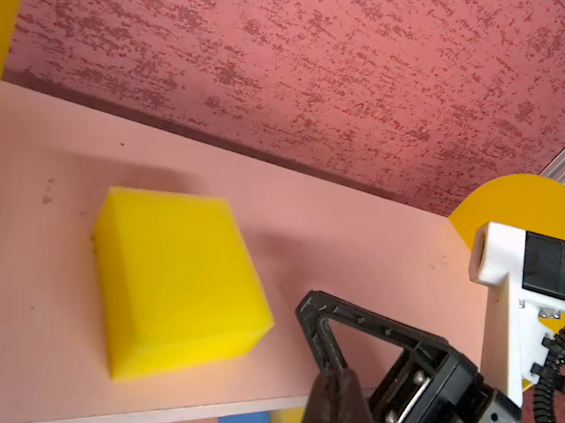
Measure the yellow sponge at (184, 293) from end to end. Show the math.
Actual span ≈ 8.6 cm
Edges: (173, 193), (193, 364)
Apparent span = sqrt((193 - 173)^2 + (364 - 193)^2) = 172 px
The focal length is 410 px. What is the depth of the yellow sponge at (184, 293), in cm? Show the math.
Depth = focal length * actual span / apparent span = 410 * 8.6 / 172 = 20.5 cm
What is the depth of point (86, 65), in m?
0.36
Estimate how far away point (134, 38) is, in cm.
36.2
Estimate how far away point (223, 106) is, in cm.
43.4
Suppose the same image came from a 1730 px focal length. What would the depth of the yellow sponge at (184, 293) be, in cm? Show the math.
Depth = focal length * actual span / apparent span = 1730 * 8.6 / 172 = 86.5 cm
